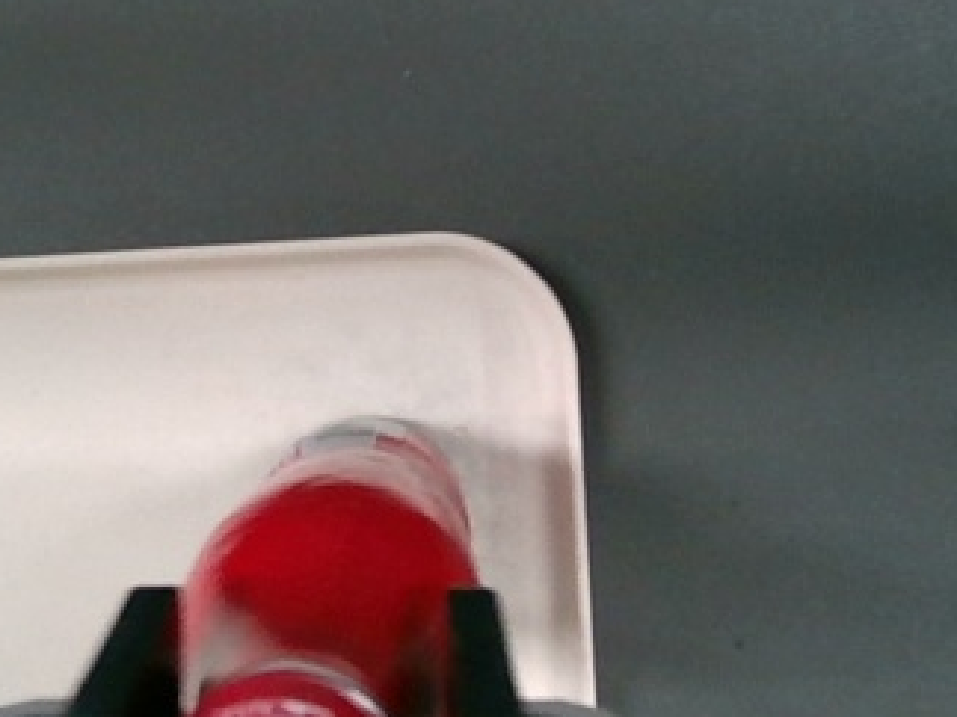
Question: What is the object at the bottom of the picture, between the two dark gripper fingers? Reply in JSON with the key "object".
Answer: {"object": "red bottle"}

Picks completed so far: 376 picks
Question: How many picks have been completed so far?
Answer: 376 picks

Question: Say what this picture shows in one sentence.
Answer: A red bottle sits between two dark gripper fingers above a pale tray on a dark grey surface.

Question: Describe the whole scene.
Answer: The view looks down on a dark grey surface with a pale, round-cornered tray on the left. A red bottle is over the tray near its right edge, with a dark gripper finger on either side of it. The rest of the surface looks mostly bare.

